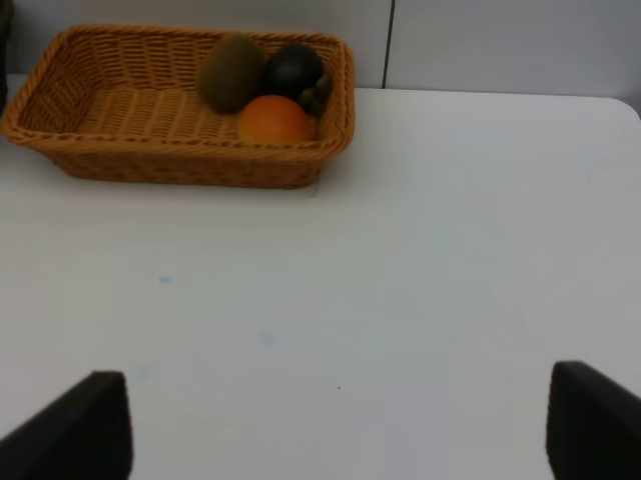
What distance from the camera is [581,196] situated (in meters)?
0.607

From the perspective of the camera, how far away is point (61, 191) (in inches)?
23.68

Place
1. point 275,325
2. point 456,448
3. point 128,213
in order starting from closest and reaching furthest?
point 456,448 < point 275,325 < point 128,213

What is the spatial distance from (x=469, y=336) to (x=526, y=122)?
317 mm

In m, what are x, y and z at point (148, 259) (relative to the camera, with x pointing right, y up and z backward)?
(-0.152, -0.014, -0.542)

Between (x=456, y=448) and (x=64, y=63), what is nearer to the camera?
(x=456, y=448)

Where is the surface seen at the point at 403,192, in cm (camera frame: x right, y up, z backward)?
(8.6, 5.2, -60.8)

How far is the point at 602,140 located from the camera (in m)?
0.672

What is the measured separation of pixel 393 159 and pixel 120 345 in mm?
335

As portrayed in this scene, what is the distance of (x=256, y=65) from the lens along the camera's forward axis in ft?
2.181

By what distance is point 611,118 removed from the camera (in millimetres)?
702

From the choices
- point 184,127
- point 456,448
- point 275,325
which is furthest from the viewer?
point 184,127

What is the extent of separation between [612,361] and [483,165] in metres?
0.245

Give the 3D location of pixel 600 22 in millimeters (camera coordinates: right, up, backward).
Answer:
(312, 245, -672)

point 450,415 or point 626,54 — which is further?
point 626,54

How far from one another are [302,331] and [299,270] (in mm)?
66

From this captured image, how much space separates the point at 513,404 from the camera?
1.473ft

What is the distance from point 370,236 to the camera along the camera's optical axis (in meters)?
0.565

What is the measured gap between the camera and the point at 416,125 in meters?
0.688

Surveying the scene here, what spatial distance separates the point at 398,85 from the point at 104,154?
0.365 metres

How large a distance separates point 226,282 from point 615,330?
325 mm

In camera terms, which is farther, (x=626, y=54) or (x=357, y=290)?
(x=626, y=54)

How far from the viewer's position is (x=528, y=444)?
1.406 feet
